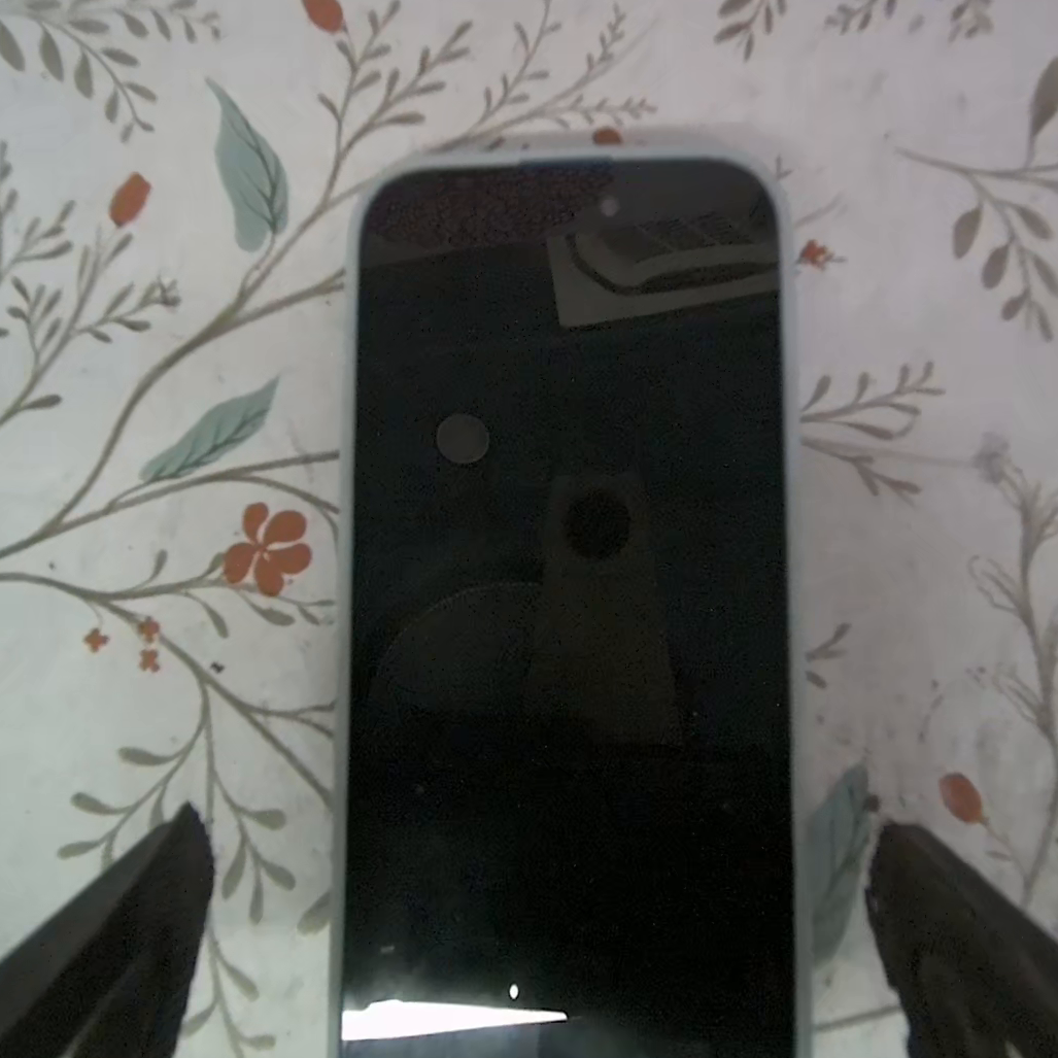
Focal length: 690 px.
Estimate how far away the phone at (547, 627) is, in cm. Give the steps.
Physical size ≈ 7.5 cm
Edge pixels: (347, 627), (790, 627)
Apparent size = 790 - 347 = 443 px
Distance = focal length · physical size / apparent size = 690 · 7.5 / 443 = 11.7 cm
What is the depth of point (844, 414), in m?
0.122
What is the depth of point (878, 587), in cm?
11.9
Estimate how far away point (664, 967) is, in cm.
11.3
